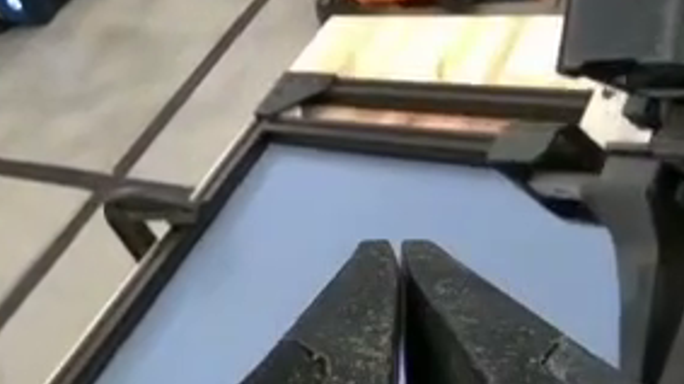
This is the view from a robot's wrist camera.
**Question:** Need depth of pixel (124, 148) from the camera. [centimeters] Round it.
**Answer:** 222 cm

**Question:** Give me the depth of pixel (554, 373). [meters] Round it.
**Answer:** 0.07 m

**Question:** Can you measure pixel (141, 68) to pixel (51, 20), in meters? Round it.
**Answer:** 0.85 m

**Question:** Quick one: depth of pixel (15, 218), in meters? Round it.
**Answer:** 2.20 m

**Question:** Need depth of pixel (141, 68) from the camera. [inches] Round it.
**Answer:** 100 in

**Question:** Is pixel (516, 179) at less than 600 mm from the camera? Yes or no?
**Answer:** yes

